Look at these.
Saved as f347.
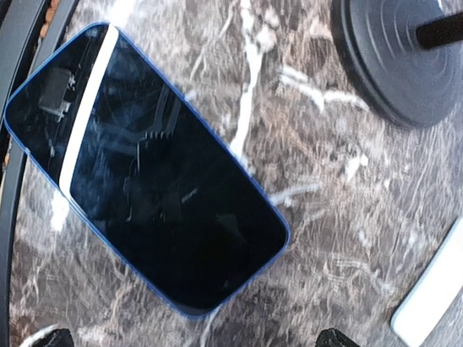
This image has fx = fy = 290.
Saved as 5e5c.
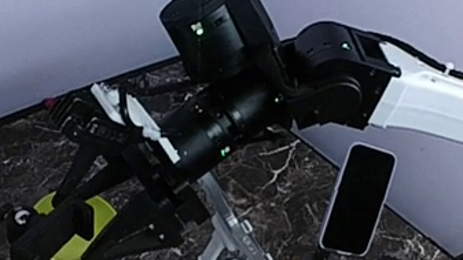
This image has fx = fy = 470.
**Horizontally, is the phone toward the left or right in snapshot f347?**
Left.

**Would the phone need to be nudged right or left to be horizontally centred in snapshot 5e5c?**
Left.

